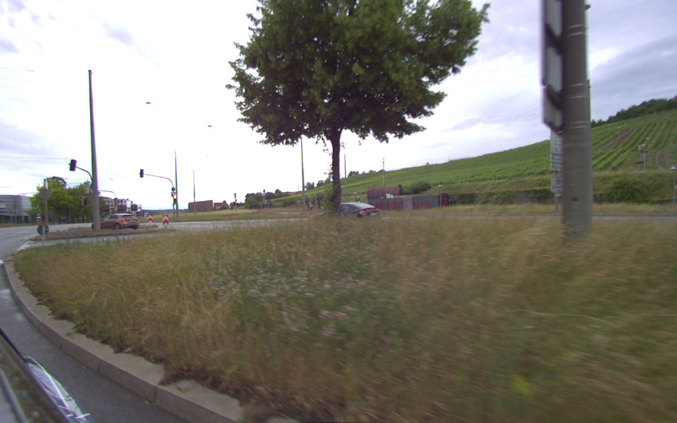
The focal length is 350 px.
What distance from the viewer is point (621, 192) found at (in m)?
42.2

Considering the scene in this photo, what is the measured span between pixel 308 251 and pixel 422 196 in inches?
2389

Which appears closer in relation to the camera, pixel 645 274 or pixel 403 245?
pixel 645 274

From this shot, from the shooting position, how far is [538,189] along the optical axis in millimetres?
51807

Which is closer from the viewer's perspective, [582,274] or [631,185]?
[582,274]

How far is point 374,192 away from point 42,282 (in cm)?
6916

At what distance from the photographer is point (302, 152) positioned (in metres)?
56.1

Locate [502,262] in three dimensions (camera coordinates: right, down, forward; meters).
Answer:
(2.04, 0.61, 4.23)

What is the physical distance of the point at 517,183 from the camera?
190 feet

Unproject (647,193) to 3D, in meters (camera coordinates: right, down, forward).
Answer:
(37.12, -1.92, 41.50)

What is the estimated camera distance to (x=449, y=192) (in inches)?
2643

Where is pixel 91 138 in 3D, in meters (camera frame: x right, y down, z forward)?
(-18.14, -5.23, 26.44)

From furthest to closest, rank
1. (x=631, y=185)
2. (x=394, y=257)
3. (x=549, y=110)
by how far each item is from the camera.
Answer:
1. (x=631, y=185)
2. (x=394, y=257)
3. (x=549, y=110)

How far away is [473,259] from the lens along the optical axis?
476cm

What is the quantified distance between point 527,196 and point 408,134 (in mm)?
51123

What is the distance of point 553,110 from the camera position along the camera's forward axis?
5144mm

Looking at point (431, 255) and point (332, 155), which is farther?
point (332, 155)

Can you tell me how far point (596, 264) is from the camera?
3571 mm

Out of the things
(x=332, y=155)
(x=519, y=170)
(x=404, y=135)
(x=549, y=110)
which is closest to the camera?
(x=549, y=110)

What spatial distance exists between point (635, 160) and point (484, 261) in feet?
283

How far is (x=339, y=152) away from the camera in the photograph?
1011 centimetres

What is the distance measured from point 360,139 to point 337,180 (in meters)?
1.43

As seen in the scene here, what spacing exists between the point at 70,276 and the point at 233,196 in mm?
64779
